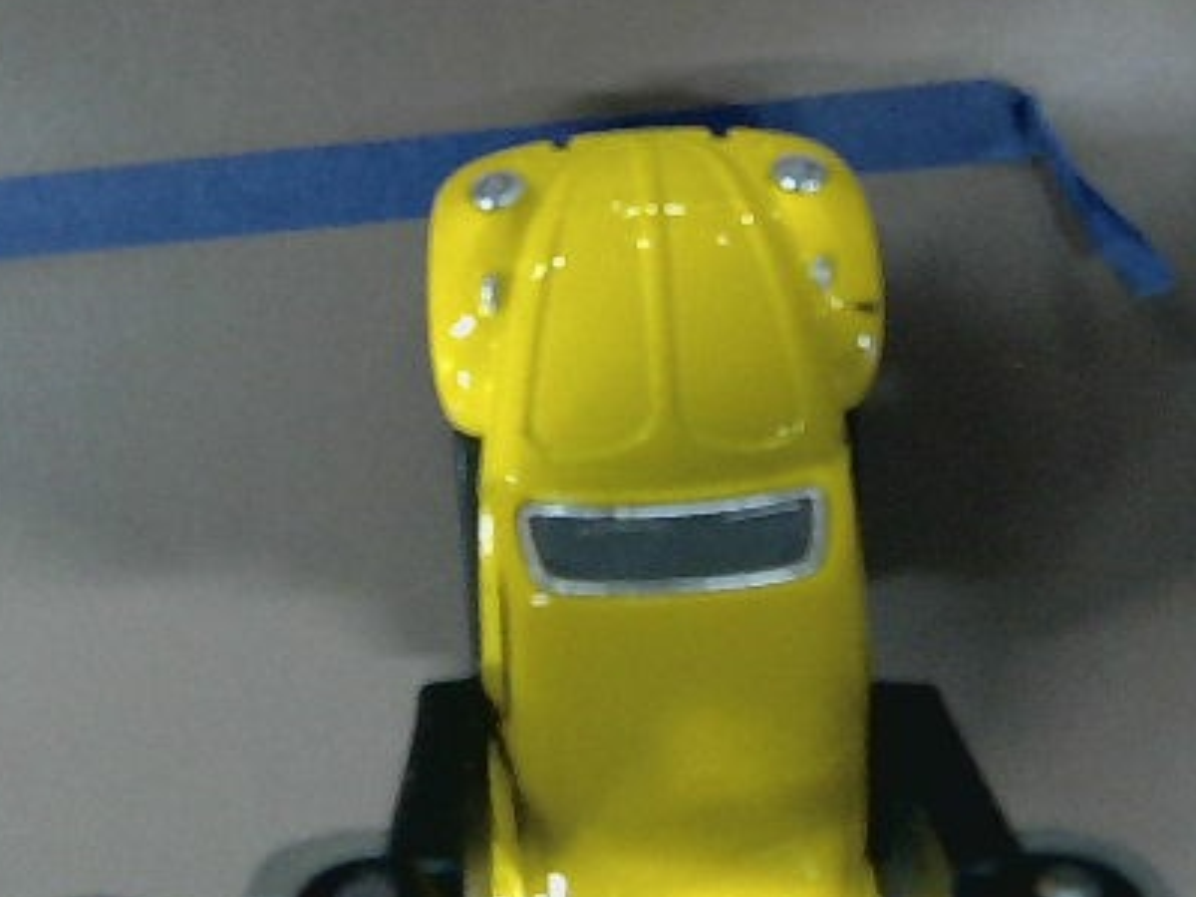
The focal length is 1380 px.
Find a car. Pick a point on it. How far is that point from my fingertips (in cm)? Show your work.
Where the fingertips would meet: at (691, 751), depth ≈ 16.0 cm
Car: at (671, 548), depth ≈ 13.3 cm
Forward = object depth - fingertip depth = 13.3 - 16.0 = -2.7 cm
Right of the fingertips ≈ -0.4 cm
Down from the fingertips ≈ -2.9 cm
Total distance = sqrt(forward^2 + right^2 + down^2) = sqrt((-2.7)^2 + (-0.4)^2 + (-2.9)^2) = 4.0 cm
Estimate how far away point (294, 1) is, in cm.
16.6
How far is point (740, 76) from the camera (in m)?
0.17
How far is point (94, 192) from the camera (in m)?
0.17
